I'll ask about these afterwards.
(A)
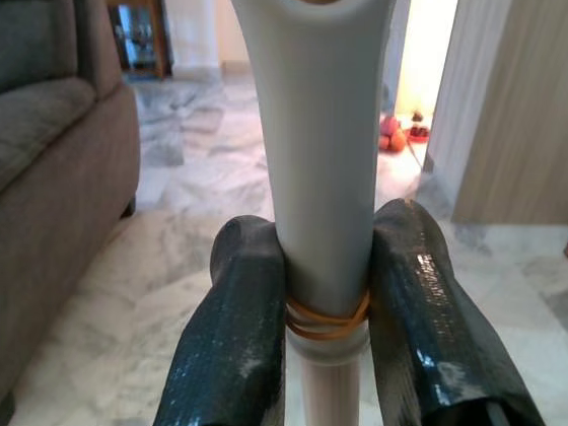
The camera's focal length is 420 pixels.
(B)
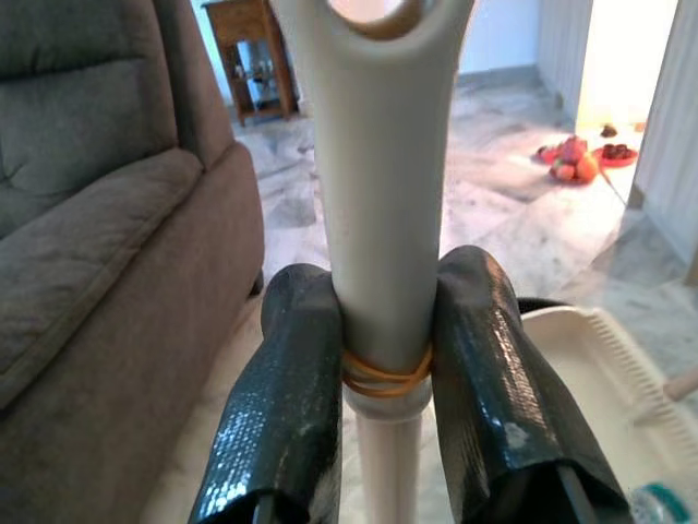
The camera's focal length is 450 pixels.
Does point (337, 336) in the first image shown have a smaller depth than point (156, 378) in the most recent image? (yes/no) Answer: yes
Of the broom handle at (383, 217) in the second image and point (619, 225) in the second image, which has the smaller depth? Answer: broom handle at (383, 217) in the second image
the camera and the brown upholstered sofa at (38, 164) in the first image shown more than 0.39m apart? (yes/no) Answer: yes
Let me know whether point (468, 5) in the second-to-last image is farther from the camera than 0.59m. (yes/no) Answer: yes
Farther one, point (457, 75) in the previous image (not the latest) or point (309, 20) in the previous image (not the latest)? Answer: point (457, 75) in the previous image (not the latest)
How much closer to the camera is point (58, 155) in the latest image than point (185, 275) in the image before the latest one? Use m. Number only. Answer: 0.375
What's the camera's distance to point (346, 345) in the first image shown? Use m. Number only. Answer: 0.095
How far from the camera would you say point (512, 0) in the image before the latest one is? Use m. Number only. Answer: 1.063
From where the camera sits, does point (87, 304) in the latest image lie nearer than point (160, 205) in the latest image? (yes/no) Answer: yes
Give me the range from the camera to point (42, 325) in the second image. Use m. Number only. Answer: 0.557
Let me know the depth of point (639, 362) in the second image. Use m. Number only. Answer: 0.480
